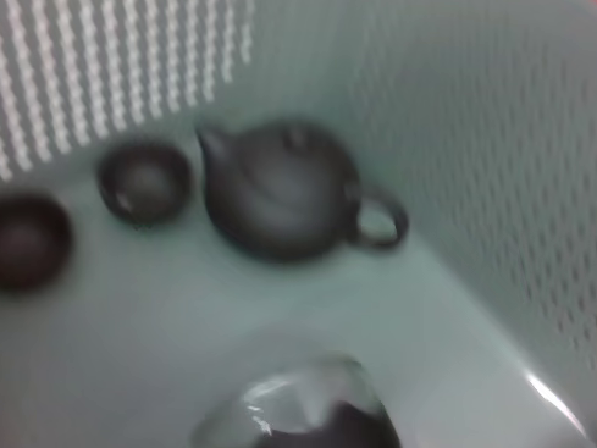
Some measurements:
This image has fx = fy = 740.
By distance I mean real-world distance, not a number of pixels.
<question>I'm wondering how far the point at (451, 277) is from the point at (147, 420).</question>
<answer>Around 17.0cm, point to point.</answer>
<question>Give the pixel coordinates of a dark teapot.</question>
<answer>(281, 191)</answer>
